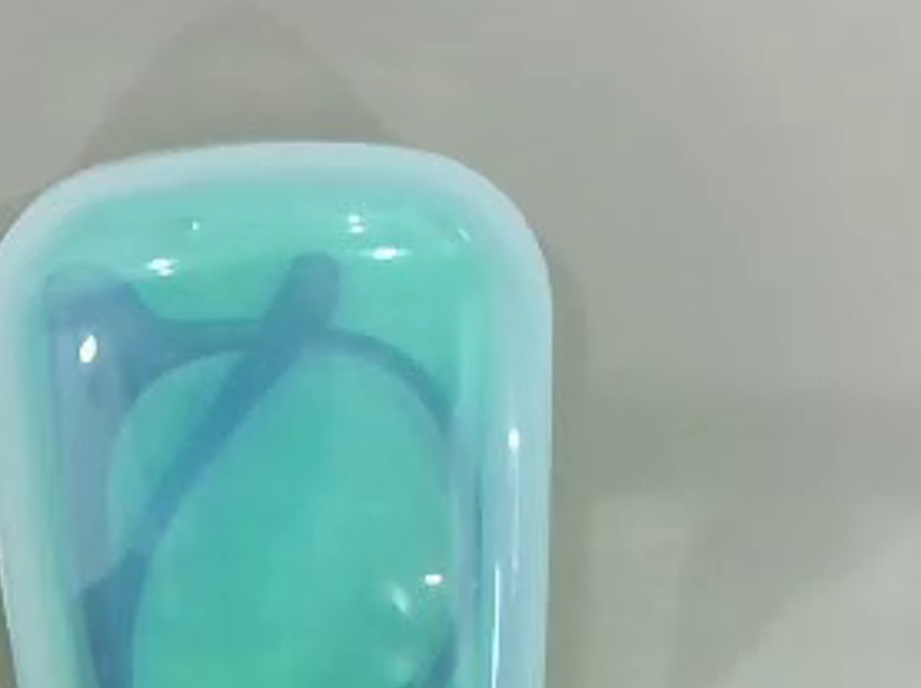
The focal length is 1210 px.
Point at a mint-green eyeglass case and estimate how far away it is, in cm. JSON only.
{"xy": [264, 360], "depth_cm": 12.5}
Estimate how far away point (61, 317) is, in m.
0.122
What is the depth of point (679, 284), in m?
0.154
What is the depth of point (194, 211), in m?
0.121
